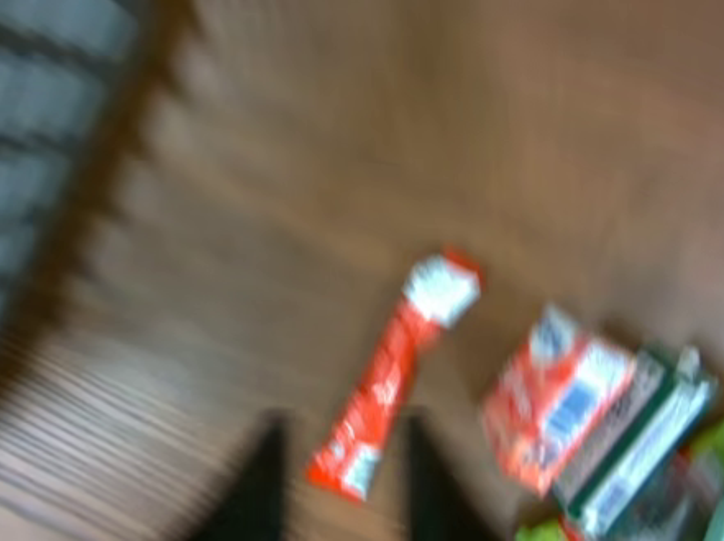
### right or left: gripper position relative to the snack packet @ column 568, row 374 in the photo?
left

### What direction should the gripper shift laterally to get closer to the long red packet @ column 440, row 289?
right

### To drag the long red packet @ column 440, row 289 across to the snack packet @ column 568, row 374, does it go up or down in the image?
down

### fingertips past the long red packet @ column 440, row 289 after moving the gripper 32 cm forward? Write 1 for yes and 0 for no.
1

